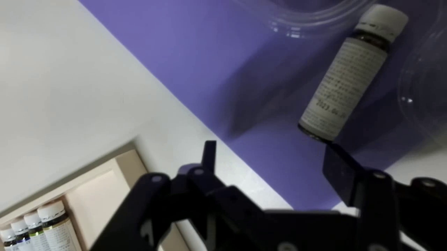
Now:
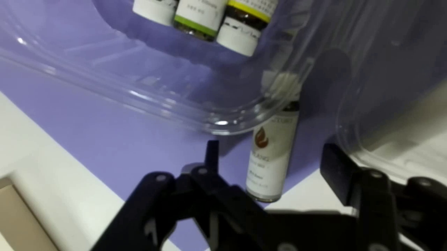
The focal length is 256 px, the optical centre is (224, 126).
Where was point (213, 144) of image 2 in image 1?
on the gripper
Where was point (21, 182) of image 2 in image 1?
[144, 146]
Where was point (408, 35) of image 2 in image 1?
out of view
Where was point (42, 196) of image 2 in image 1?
[162, 159]
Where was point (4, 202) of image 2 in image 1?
[131, 163]
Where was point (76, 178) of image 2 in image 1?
[195, 137]
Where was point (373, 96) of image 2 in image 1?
out of view
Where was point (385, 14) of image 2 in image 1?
out of view
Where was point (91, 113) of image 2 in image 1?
[214, 67]
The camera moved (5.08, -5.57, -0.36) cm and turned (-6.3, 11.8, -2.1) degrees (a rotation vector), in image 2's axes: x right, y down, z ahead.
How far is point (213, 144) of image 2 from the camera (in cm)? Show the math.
Match in image 1: it moves with the camera, so can't triangulate
Estimated depth ≈ 15.4 cm
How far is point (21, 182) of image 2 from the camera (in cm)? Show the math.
Match in image 1: (144, 146)
Lens distortion: small
Without the rotation = (144, 146) rotated by (6.3, -11.8, 2.1) degrees = (81, 114)
Shift in y = 114 - 182 = -68 px
Pixels from centre = 114 - 126 = -12 px
Depth = (focal length × move down - pixels from centre × move ahead) / shift = (256 × (-5.57) - (-12) × (-0.36)) / (-68) = (-1425.92 - 4.32) / (-68) = -1430.24 / (-68) = 21.0 cm
